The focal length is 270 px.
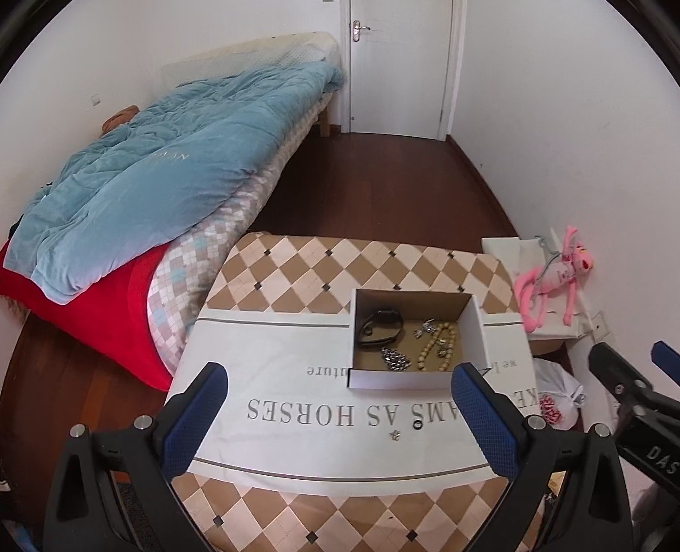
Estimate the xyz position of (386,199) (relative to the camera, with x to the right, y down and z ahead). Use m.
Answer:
(0.254, -0.425, 1.447)

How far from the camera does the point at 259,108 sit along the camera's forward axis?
0.75 meters

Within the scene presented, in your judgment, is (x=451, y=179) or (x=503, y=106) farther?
(x=451, y=179)

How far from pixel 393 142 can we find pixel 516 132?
1.17 metres

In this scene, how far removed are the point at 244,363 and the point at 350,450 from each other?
19.4 cm

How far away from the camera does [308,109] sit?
120.4cm

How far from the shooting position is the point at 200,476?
0.819ft

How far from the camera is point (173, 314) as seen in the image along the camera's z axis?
0.42 m

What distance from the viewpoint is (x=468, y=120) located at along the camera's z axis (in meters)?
1.64

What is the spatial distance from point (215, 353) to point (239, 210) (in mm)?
387

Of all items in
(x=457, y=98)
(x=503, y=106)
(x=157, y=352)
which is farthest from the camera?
(x=457, y=98)

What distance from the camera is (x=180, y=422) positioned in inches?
2.59

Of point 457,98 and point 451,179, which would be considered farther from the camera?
point 457,98

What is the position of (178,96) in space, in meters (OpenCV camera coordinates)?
(-1.126, -1.281, 1.358)

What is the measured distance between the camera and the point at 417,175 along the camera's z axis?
5.454ft

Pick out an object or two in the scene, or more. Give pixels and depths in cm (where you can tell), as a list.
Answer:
- open cardboard box (413, 378): 30.7 cm
- blue quilt (158, 179): 44.2 cm
- white printed runner (291, 409): 32.6 cm
- black ring (417, 425)
- small silver stud (395, 435): 30.0 cm
- beaded bracelet (438, 349)

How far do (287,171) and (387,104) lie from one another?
110.9 cm

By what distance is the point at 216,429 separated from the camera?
0.30 metres
